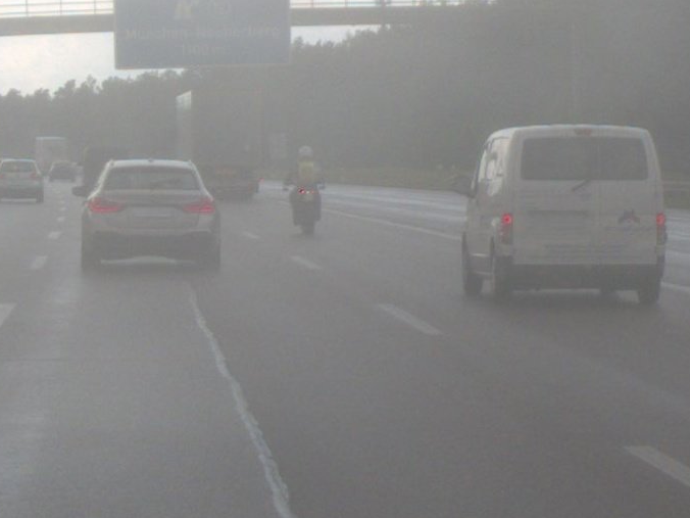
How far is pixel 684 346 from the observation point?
34.2 m

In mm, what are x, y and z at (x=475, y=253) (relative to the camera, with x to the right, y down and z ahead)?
(1257, -50, 34031)

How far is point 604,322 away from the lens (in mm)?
34070

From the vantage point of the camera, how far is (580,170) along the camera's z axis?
112ft

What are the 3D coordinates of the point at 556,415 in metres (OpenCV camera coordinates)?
(2.05, 1.50, 34.09)

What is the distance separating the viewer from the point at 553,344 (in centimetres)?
3403

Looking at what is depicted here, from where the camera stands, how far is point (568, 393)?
3410cm

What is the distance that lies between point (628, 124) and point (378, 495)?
18.7m

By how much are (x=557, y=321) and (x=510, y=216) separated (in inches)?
43.8

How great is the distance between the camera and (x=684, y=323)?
3416 centimetres

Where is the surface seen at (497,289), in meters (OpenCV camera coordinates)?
(1.48, 0.30, 34.11)

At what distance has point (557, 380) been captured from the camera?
34154mm

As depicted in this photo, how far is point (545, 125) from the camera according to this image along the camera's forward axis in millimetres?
34022

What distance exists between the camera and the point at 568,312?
112 ft
